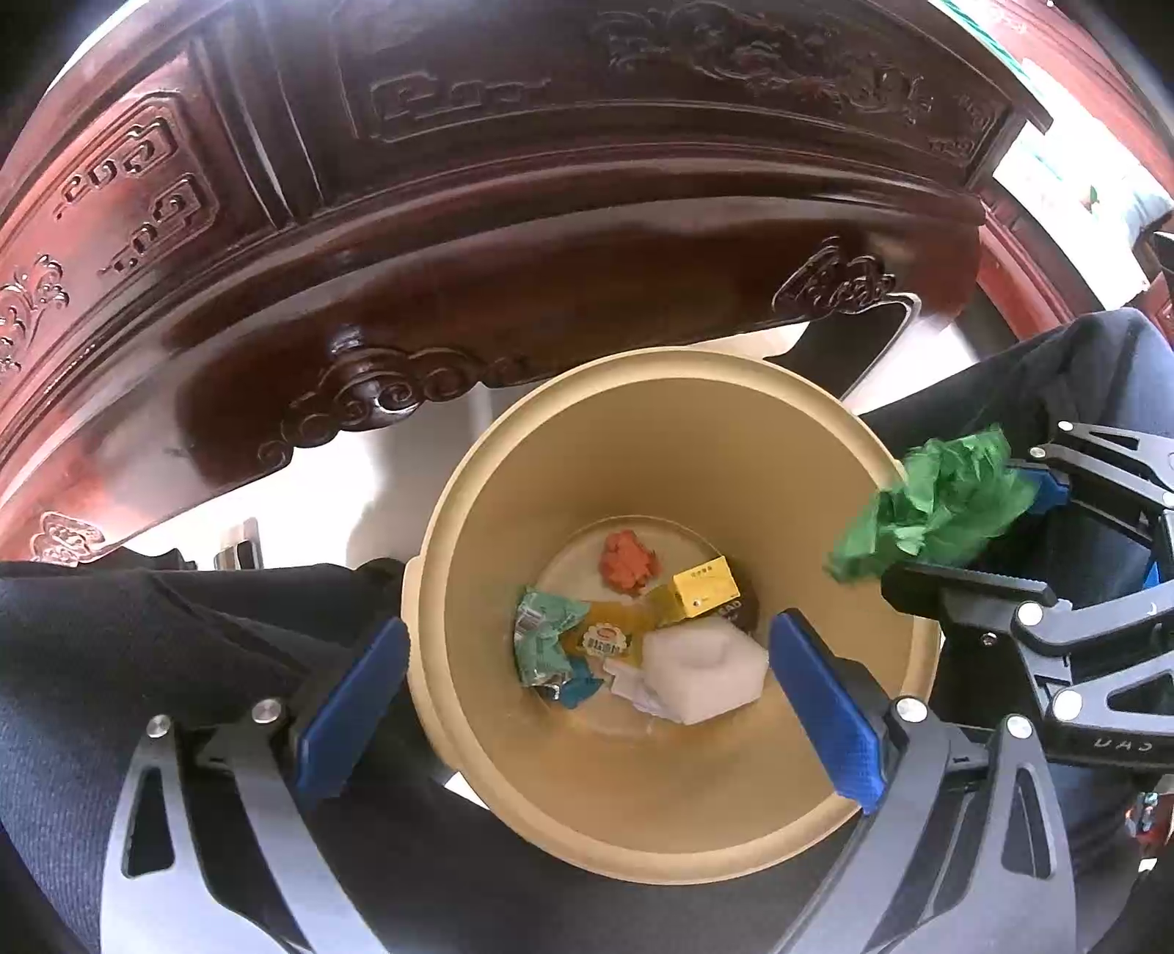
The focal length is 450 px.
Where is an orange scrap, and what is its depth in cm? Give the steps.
Position in the image: (629, 564)
Endpoints: (606, 583), (642, 545)
Size in the image = √((642 − 606)² + (583 − 545)²) = 52 px
Real size ≈ 5.3 cm
Depth = focal length × real size ÷ size in the image = 450 × 5.3 ÷ 52 = 45.9 cm
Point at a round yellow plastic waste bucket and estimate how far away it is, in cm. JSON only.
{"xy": [711, 452], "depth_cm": 33.4}
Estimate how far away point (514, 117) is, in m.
0.127
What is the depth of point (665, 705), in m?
0.372
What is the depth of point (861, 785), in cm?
5.9
